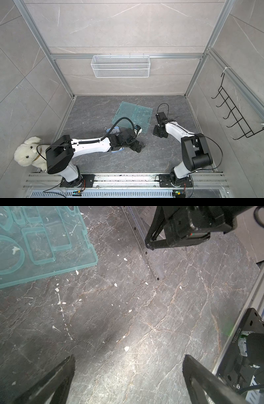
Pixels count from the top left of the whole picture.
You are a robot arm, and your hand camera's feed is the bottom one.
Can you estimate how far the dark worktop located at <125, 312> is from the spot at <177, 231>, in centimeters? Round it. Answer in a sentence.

Between the spot at <177, 231> and the dark worktop located at <125, 312>, the distance is 12 cm.

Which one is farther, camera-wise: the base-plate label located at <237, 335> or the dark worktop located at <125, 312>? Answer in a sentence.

Between the base-plate label located at <237, 335> and the dark worktop located at <125, 312>, the one lying at greater depth is the base-plate label.

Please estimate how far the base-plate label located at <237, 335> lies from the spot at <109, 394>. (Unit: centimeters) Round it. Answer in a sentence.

The real-world distance between the base-plate label located at <237, 335> and the spot at <109, 394> is approximately 29 cm.

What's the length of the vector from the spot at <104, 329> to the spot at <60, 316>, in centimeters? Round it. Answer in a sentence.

The spot at <60, 316> lies at a distance from the spot at <104, 329> of about 6 cm.

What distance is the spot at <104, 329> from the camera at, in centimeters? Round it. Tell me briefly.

The spot at <104, 329> is at a depth of 17 cm.

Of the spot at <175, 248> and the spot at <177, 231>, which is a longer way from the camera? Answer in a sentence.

Between the spot at <175, 248> and the spot at <177, 231>, the greater distance from the camera belongs to the spot at <175, 248>.

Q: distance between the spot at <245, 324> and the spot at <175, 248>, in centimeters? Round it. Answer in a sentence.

Measured point to point, the spot at <245, 324> and the spot at <175, 248> are 24 cm apart.

